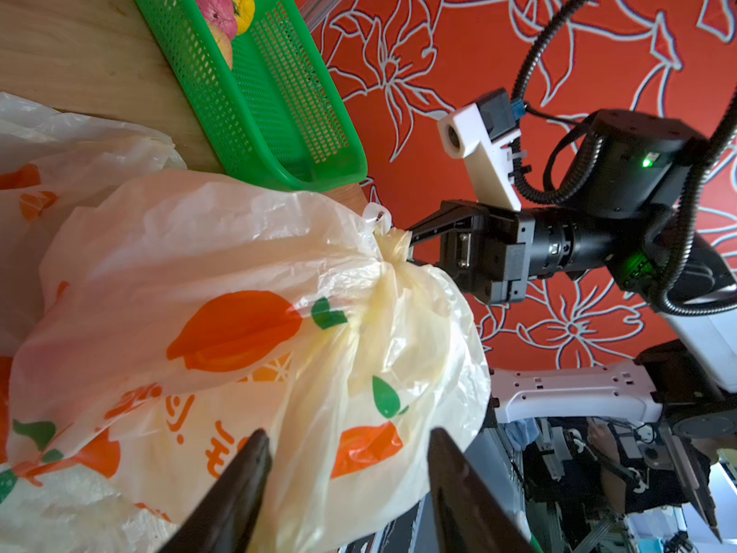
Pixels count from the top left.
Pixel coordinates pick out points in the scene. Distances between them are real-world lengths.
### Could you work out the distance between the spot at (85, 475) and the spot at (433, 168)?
0.721 metres.

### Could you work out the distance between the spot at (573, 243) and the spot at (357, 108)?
0.620 metres.

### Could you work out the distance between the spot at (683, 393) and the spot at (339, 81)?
0.801 metres.

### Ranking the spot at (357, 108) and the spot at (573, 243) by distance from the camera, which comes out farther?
The spot at (357, 108).

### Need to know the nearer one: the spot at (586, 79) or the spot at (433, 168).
The spot at (586, 79).

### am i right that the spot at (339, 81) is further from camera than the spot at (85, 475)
Yes.

